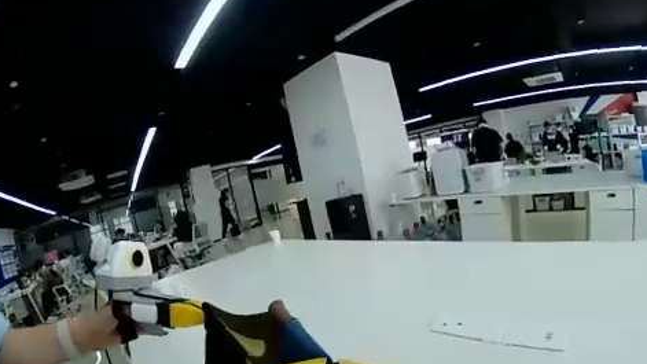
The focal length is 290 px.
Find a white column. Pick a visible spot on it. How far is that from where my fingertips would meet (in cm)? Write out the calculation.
Where the fingertips would meet: pixel (351, 343), depth ≈ 12.8 cm
White column: pixel (346, 154), depth ≈ 295.3 cm
Ahead = object depth − fingertip depth = 295.3 − 12.8 = 282.5 cm
Right of the fingertips ≈ 19.1 cm
Down from the fingertips ≈ -79.5 cm
Straight-line distance = √(ahead² + right² + down²) = √(282.5² + 19.1² + (-79.5)²) = 294.1 cm
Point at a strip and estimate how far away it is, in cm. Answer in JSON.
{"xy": [498, 334], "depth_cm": 46.4}
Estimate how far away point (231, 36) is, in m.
2.285
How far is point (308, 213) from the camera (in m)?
3.768
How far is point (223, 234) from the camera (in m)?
5.498
